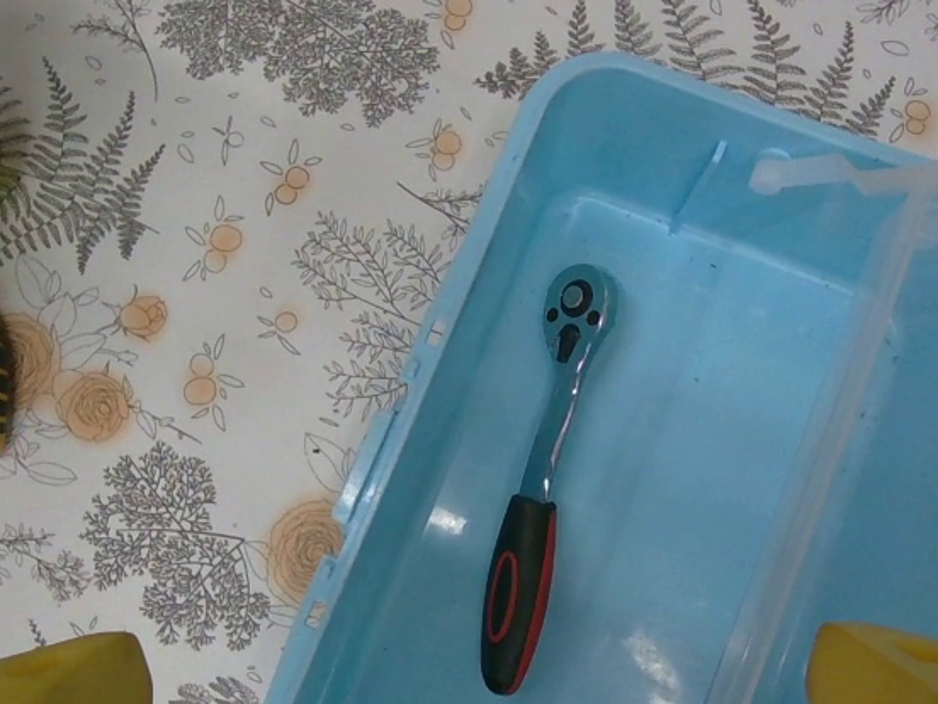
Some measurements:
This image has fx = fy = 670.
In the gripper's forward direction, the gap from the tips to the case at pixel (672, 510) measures 0.129 m.
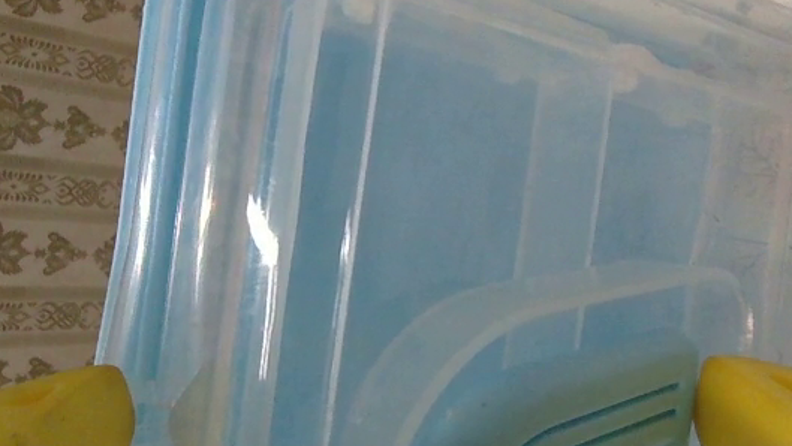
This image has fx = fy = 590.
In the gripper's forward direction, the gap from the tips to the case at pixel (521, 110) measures 0.024 m.
